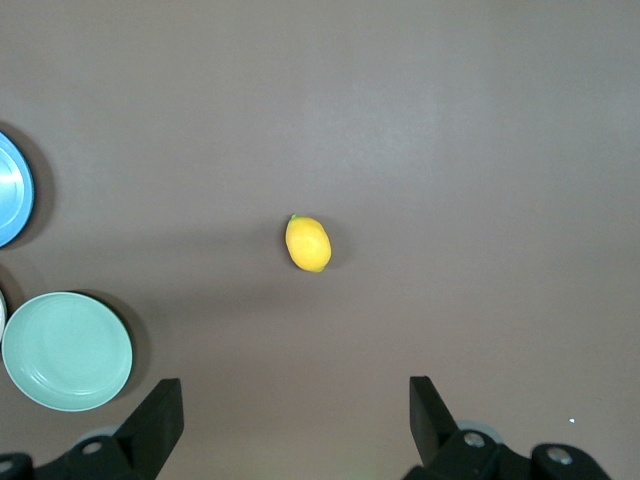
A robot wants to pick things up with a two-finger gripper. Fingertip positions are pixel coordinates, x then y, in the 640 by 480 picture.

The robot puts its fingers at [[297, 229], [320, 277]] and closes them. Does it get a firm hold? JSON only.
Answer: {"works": false, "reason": "finger_hits_object"}

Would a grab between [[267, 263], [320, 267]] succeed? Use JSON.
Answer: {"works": false, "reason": "finger_hits_object"}

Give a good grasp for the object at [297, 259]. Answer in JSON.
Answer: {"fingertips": [[281, 243], [336, 243]]}

